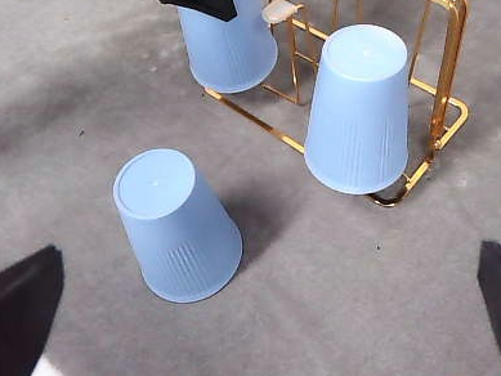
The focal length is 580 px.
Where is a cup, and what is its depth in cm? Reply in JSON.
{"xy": [187, 244], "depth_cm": 39.8}
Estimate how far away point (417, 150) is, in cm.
50.5
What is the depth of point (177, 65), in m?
0.60
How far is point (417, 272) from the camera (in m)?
0.44
